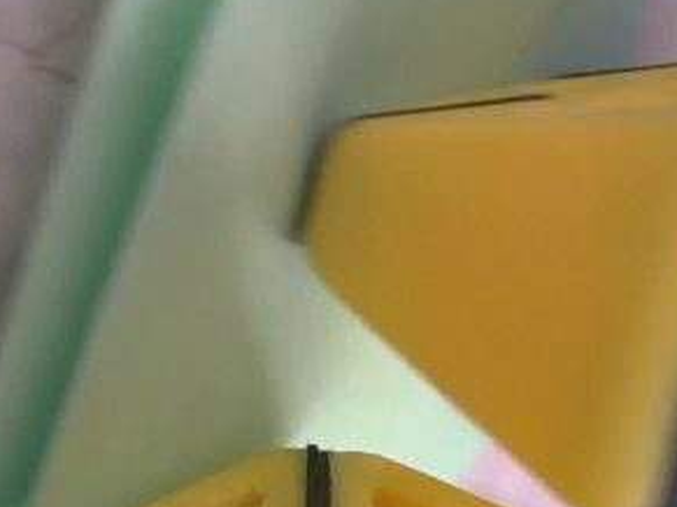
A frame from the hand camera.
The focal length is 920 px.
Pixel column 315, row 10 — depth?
82 mm
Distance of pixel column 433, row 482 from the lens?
84 mm
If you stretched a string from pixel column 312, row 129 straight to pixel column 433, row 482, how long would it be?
34 mm
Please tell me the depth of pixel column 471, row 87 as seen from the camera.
106 mm
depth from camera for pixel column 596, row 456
72 mm
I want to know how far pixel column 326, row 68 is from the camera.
86 mm
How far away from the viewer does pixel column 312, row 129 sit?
88 mm
